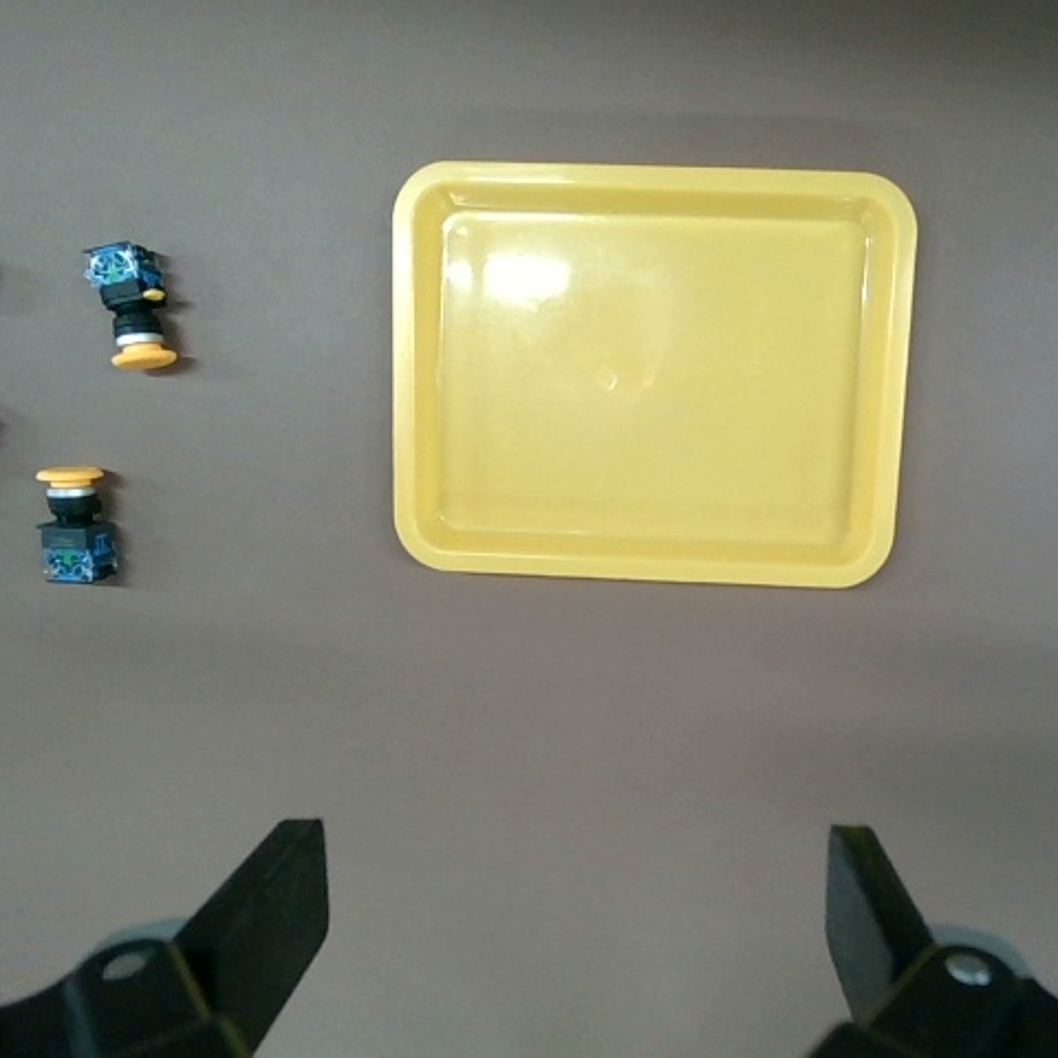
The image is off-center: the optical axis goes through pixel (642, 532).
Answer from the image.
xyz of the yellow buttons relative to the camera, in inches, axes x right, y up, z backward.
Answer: (-15.7, 0.2, -23.2)
